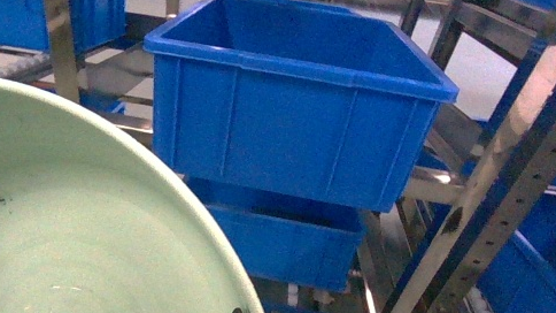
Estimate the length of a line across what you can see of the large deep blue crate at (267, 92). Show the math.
True size ≈ 32.8 cm
Edges: (155, 71), (431, 123)
Size in pixels = √((431 - 155)² + (123 - 71)²) = 281 px
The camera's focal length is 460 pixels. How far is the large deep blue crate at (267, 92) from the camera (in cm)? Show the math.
Depth = focal length · true size / size in pixels = 460 · 32.8 / 281 = 53.7 cm
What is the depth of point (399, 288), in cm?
92.0
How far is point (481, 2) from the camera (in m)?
1.08
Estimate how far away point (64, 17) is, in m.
0.66
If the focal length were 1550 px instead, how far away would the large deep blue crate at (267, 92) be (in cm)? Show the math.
Depth = focal length · true size / size in pixels = 1550 · 32.8 / 281 = 180.9 cm
